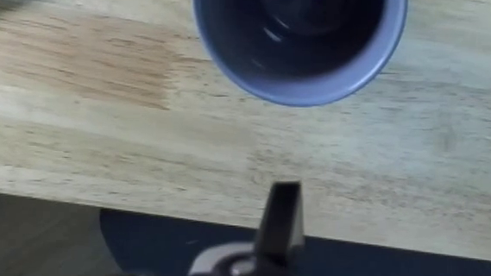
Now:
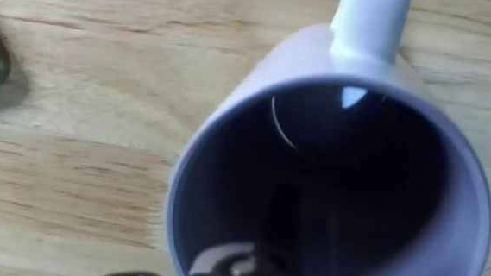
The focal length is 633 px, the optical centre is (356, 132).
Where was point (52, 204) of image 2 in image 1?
[88, 71]
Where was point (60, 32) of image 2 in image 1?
out of view
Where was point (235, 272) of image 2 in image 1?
on the gripper
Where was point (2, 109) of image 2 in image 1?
out of view
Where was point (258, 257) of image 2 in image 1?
on the gripper
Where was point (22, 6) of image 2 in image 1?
out of view
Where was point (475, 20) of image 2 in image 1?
out of view
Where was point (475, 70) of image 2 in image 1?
out of view
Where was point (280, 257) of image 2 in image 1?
on the gripper
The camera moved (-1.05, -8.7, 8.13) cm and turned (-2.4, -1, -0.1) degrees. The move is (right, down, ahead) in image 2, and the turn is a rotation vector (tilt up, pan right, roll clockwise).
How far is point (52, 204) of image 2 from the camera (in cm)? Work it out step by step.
In image 1: (88, 71)
Lens distortion: small
Without the rotation = (88, 71) rotated by (2.4, 1, 0.1) degrees = (100, 44)
Shift in y = 44 - 204 = -160 px
Pixels from centre = 44 - 132 = -88 px
Depth = (focal length · move down - pixels from centre · move ahead) / shift = (633 · (-8.7) - (-88) · 8.13) / (-160) = (-5507.1 - (-715.44)) / (-160) = -4791.66 / (-160) = 29.9 cm
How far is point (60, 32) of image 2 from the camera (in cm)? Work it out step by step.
In image 1: out of view, so can't triangulate
Estimated depth ≈ 27.2 cm
